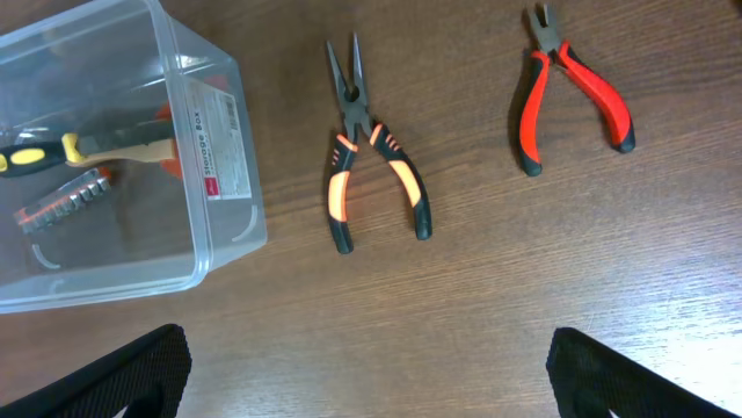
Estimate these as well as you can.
Please give the horizontal and the vertical move that line up the jaws with the red-handled pliers at (596, 87).
(A) right: 14.7 centimetres, then up: 4.2 centimetres (B) left: 14.7 centimetres, then down: 4.2 centimetres (C) right: 14.7 centimetres, then down: 4.2 centimetres (D) left: 14.7 centimetres, then up: 4.2 centimetres
A

Let me know the depth of the red-handled pliers at (596, 87).
(A) 46.2 centimetres (B) 24.1 centimetres
B

Robot self-check: advance 40 centimetres in gripper direction; still short of the container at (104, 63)?
(A) Yes (B) No
B

How far left/right must the TCP travel to sit in line with the container?
(A) right: 19.7 centimetres (B) left: 19.7 centimetres
B

